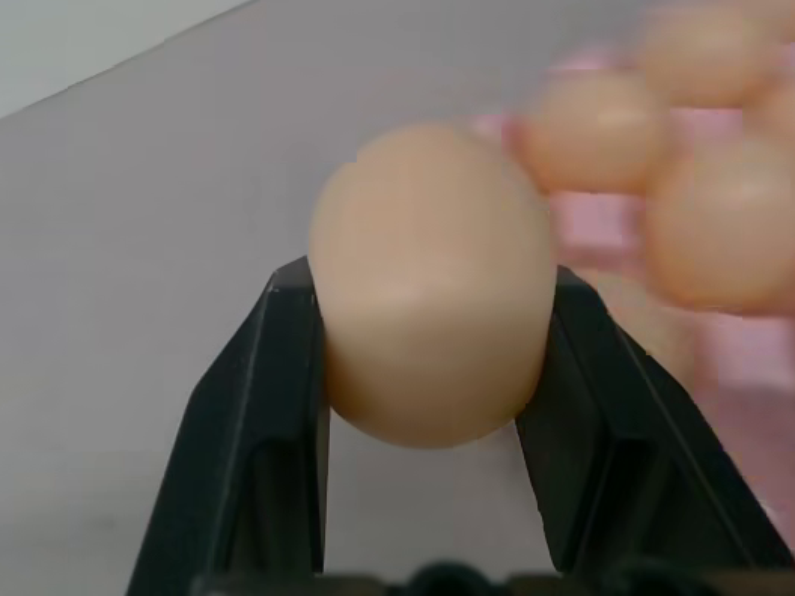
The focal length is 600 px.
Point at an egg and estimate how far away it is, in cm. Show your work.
Pixel: (435, 271)
Opposite edges: (318, 301), (556, 267)
Span in pixels = √((556 - 318)² + (301 - 267)²) = 240 px
True span ≈ 3.0 cm
Depth = focal length · true span / span in pixels = 600 · 3.0 / 240 = 7.5 cm
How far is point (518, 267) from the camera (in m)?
0.071
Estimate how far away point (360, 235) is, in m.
0.075
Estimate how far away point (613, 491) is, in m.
0.065
